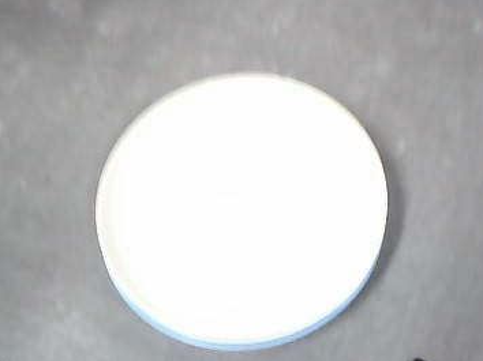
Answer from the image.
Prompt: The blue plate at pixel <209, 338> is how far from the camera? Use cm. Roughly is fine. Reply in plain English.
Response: Along the camera's viewing axis, the blue plate at pixel <209, 338> is 41 cm out.

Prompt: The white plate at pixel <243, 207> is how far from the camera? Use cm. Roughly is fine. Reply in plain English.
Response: Along the camera's viewing axis, the white plate at pixel <243, 207> is 46 cm out.

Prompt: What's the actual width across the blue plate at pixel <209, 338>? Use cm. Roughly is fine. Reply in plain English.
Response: The physical width of the blue plate at pixel <209, 338> comes out to 21 cm.

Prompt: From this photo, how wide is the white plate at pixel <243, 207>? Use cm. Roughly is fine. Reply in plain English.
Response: The white plate at pixel <243, 207> is roughly 21 cm across.

